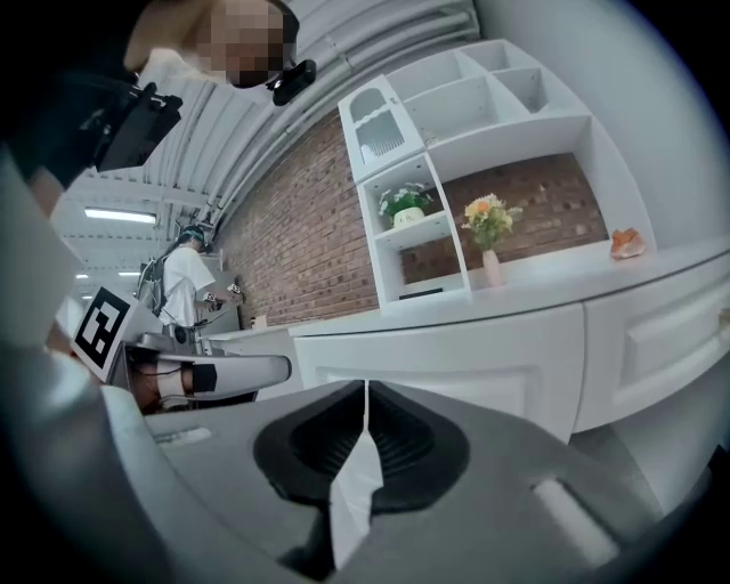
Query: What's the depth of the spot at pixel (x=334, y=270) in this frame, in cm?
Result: Around 110.8 centimeters
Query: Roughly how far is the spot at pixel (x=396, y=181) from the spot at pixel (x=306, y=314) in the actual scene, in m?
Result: Around 1.065 meters
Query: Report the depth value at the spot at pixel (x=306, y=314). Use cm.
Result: Around 127.1 centimeters
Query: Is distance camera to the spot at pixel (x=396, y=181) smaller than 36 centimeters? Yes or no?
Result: No
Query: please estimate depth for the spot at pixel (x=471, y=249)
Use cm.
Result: Around 66.4 centimeters
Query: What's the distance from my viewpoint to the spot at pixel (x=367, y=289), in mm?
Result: Around 985 millimeters
